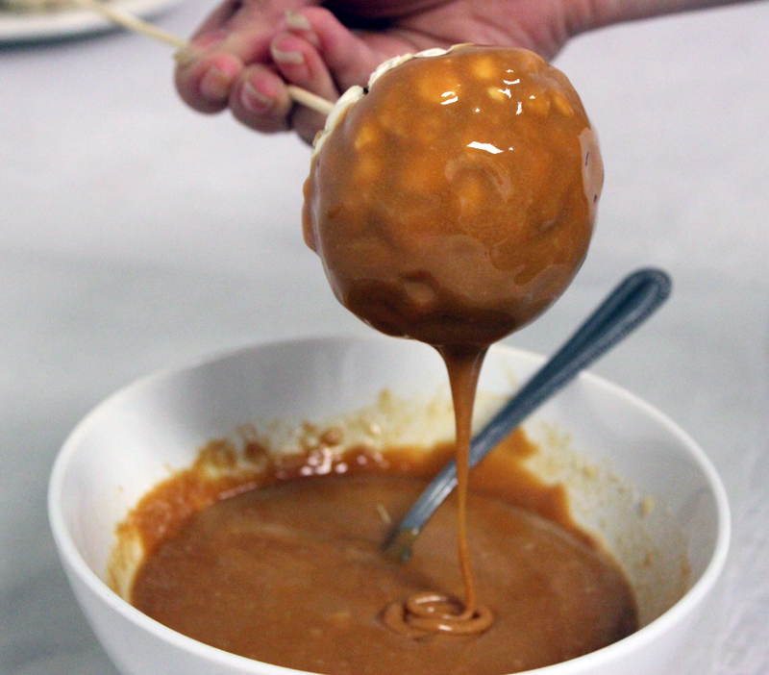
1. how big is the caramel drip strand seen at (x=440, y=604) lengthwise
Roughly 6.9 cm.
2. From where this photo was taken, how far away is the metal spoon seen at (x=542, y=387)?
Close to 44.2 cm.
